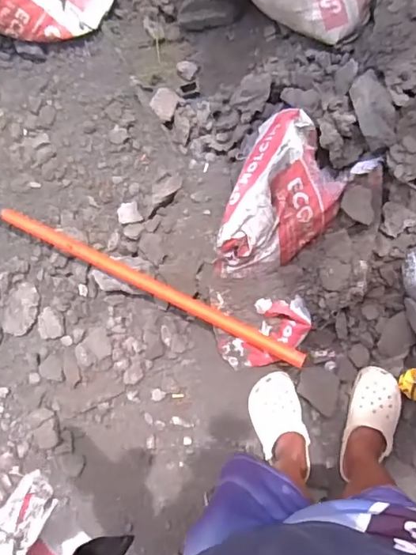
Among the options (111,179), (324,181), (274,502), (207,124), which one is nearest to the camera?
(274,502)

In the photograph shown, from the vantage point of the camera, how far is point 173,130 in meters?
1.466

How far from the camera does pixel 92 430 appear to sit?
146.4 cm

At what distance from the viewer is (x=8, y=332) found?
157.9cm

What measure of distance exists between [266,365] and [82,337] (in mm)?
569

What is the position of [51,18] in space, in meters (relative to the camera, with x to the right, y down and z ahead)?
(-0.421, -0.703, 1.547)

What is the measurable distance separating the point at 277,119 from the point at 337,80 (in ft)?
0.674

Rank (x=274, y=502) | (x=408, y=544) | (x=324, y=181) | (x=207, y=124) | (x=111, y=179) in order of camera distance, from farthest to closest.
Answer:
(x=111, y=179) > (x=207, y=124) > (x=324, y=181) > (x=274, y=502) > (x=408, y=544)

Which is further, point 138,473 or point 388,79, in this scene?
point 138,473

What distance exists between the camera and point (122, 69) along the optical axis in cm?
155.3

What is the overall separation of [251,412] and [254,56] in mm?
935

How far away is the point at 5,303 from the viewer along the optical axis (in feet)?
5.243

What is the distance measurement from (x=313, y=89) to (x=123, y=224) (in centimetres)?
61.9

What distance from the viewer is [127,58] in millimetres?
1552

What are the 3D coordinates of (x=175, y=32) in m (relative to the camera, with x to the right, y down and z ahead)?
(-0.083, -0.681, 1.536)

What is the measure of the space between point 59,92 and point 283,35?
2.204 feet

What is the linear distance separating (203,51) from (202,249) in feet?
1.867

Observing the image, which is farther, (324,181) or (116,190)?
(116,190)

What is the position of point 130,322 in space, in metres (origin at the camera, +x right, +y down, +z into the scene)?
(-0.213, 0.134, 1.462)

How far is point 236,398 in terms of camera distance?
1.308 m

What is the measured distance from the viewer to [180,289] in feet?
4.406

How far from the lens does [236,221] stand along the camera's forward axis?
3.452ft

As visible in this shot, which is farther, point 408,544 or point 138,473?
point 138,473
